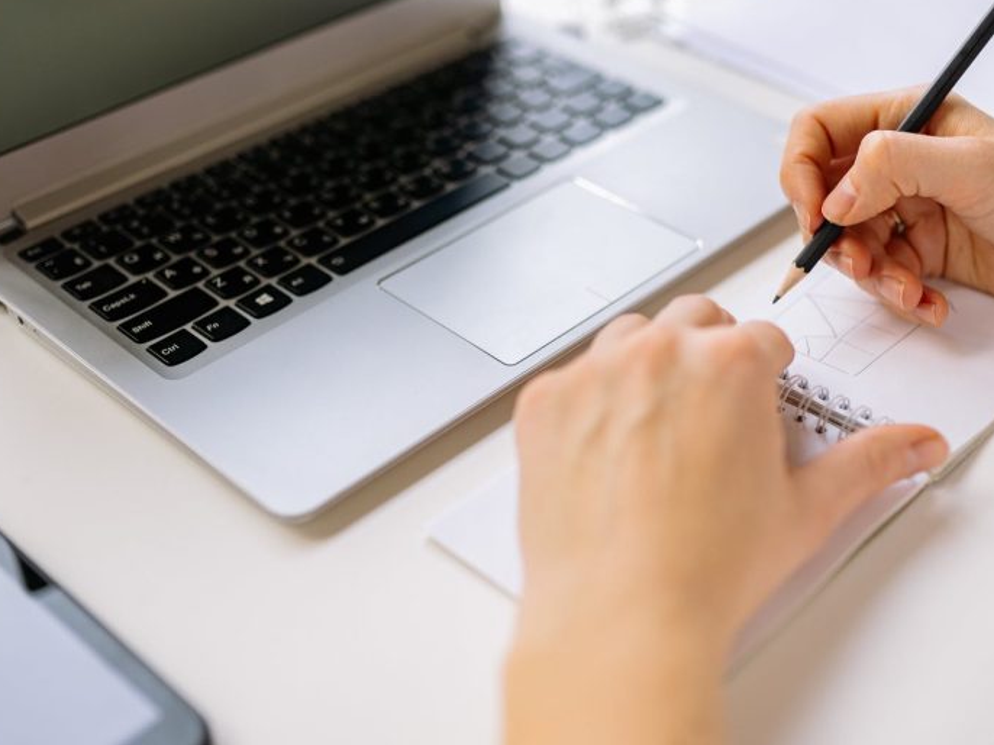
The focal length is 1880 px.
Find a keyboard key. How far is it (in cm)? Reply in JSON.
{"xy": [412, 223], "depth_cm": 71.0}
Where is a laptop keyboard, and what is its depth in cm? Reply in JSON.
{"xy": [328, 196], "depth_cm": 72.3}
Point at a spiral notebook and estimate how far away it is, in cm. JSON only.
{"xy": [839, 405], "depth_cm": 62.3}
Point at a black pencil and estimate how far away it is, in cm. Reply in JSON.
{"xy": [942, 89], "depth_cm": 66.7}
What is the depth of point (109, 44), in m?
0.706
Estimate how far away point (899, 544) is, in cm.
58.9
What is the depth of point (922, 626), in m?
0.564
